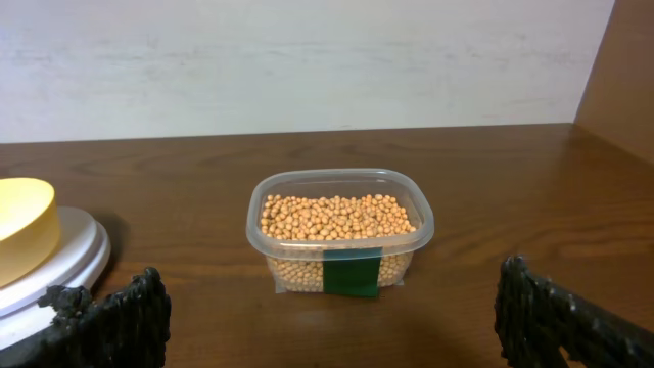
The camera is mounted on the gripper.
from the fingertips, is the pale yellow-green bowl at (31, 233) under 0.4 m away
(Y/N)
Y.
Distance of the white scale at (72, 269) from the lens?
Looks like 0.282 m.
How far laterally do the gripper fingers have to travel to be aligned with the white scale?
About 0.217 m to the left, I think.
